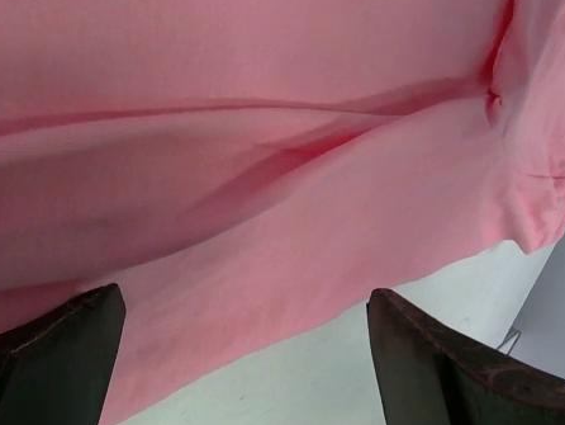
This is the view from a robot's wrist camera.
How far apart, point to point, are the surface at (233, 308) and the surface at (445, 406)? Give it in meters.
0.118 meters
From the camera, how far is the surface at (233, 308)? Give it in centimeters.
19.4 centimeters
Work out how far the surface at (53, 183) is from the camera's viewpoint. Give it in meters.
0.117 meters
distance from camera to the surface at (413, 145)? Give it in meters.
0.230 meters
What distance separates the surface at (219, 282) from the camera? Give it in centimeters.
18.0 centimeters
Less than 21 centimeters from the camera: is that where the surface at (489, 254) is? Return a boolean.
false
